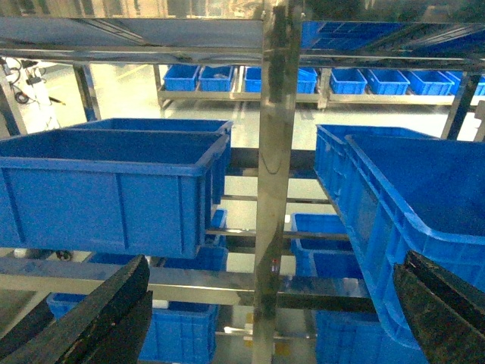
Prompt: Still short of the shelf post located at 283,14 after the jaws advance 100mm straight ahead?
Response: Yes.

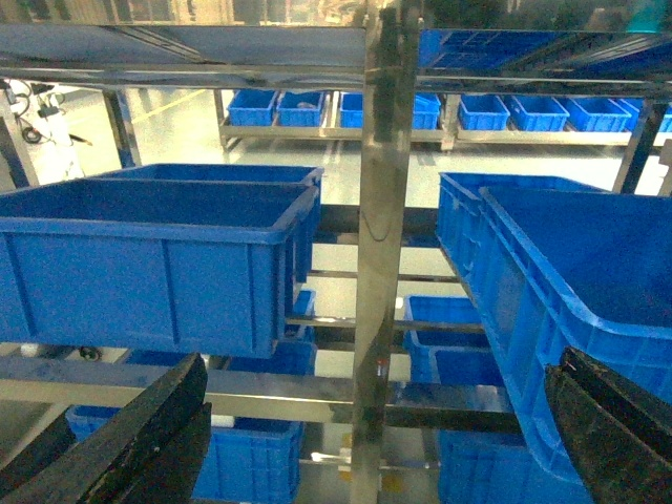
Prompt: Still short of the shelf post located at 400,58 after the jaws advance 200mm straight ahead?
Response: Yes.

